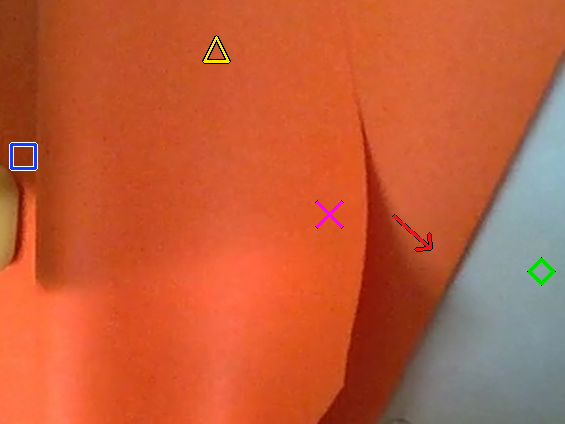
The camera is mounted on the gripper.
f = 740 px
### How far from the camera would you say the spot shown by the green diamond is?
6.8 cm

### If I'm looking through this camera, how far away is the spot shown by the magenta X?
7.7 cm

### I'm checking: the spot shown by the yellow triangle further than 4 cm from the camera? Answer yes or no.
yes

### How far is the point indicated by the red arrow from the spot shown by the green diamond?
1.0 cm

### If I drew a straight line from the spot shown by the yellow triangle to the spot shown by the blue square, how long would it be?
3.8 cm

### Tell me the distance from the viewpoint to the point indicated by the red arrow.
7.3 cm

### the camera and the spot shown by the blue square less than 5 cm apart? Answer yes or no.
no

